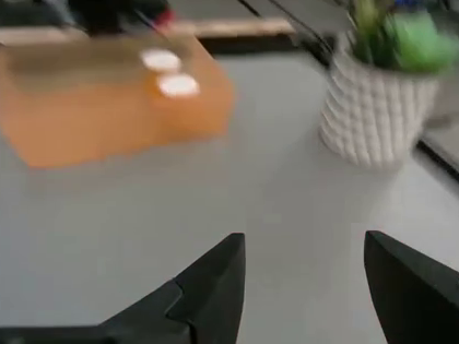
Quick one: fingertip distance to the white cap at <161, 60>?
16.9 inches

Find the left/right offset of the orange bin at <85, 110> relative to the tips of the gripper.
left: 8.2 inches

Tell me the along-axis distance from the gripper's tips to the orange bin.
10.5 inches

